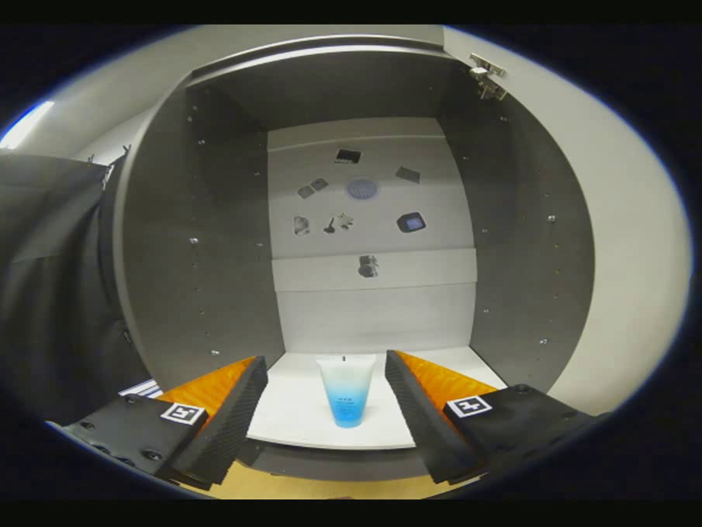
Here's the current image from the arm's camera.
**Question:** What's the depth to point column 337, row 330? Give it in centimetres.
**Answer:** Approximately 48.6 cm

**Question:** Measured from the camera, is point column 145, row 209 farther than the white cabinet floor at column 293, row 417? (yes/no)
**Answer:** No

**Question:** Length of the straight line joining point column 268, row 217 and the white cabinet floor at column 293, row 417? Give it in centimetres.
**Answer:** Approximately 42.4 cm

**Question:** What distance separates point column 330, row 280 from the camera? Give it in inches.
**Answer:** Approximately 19.3 in

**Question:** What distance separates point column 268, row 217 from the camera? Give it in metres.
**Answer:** Approximately 0.500 m

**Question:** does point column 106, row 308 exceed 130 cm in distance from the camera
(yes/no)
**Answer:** No

